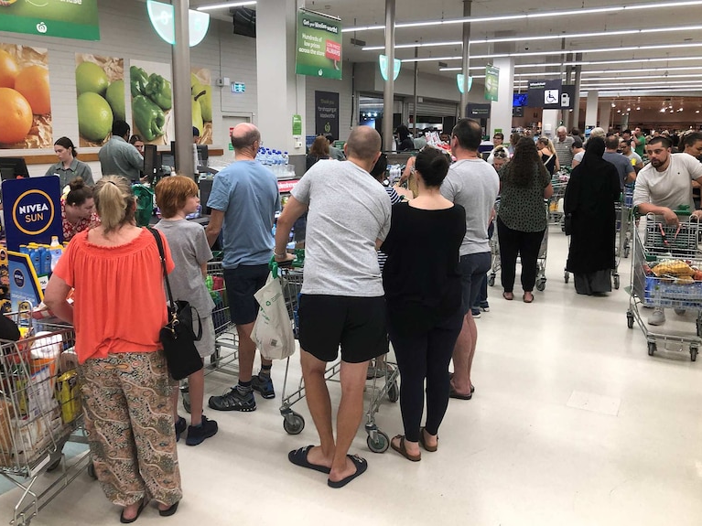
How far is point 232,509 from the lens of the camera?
272 cm

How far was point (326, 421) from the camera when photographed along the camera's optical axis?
9.68ft

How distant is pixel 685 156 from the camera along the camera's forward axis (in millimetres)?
5351

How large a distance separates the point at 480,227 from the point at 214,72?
39.6 feet

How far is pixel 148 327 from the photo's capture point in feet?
7.98

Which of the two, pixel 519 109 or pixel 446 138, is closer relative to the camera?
pixel 446 138

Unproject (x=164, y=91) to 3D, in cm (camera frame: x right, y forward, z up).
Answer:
(-405, 1290, 373)

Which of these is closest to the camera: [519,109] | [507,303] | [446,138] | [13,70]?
[507,303]

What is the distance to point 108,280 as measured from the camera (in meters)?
2.37

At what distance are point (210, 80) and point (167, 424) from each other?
1293 cm

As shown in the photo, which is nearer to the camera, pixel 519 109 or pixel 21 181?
pixel 21 181

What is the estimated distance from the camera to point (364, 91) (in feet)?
72.8

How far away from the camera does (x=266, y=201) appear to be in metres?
3.61

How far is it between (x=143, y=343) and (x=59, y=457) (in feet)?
2.94

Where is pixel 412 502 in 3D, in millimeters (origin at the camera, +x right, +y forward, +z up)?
(285, 2792, -1115)

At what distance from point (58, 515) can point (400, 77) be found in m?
22.7

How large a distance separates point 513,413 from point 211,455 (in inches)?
72.2

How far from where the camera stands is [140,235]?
2471mm

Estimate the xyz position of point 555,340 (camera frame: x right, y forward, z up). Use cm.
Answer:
(173, 510, -66)

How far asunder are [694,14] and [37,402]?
1677 cm

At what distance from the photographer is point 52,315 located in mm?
2751

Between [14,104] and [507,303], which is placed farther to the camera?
[14,104]

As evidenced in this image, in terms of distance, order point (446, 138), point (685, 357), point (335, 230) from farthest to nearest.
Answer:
point (446, 138), point (685, 357), point (335, 230)
